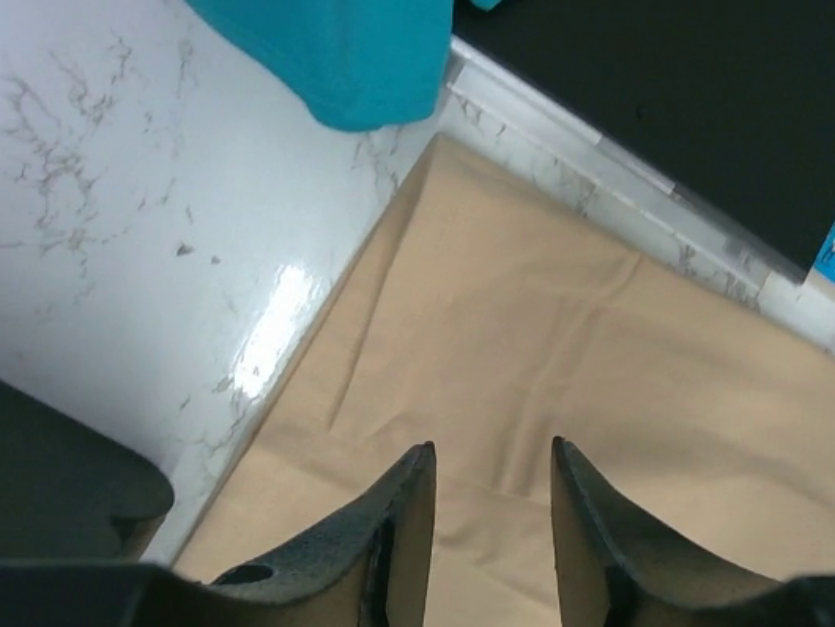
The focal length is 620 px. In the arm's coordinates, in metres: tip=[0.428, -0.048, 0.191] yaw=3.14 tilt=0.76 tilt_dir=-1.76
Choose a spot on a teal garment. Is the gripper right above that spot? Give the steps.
Teal garment: at (363, 62)
Spot straight below the gripper: (438, 373)
Error right in the image ≈ -0.031 m
Error up in the image ≈ 0.135 m
Image right, in the arm's axes = (cos(yaw), sin(yaw)) = (cos(3.14), sin(3.14)) = (-1.000, 0.002)
Image up, in the arm's axes = (-sin(yaw), cos(yaw)) = (-0.002, -1.000)
Move = error right × image right + error up × image up = -0.031 × (-1.000, 0.002) + 0.135 × (-0.002, -1.000) = (0.031, -0.135) m
Goal = tip + move = (0.428, -0.048) + (0.031, -0.135) = (0.459, -0.183) m
Length of the move = √(0.031² + (-0.135)²) = 0.139 m
Lined up (within 0.02 m)? 0.139 ≥ 0.02, so no
